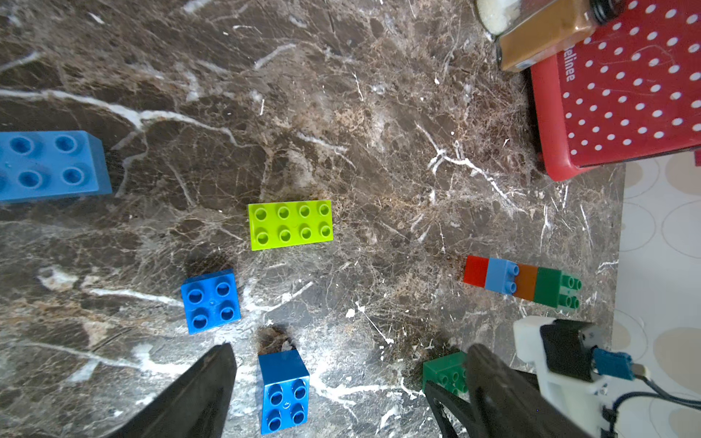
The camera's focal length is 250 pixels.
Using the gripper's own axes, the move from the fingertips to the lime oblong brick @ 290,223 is four centimetres left, zero centimetres up and ten centimetres forward.
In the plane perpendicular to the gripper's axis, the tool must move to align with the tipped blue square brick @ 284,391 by four centimetres left and nine centimetres down.
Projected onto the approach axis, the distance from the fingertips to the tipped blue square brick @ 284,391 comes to four centimetres.
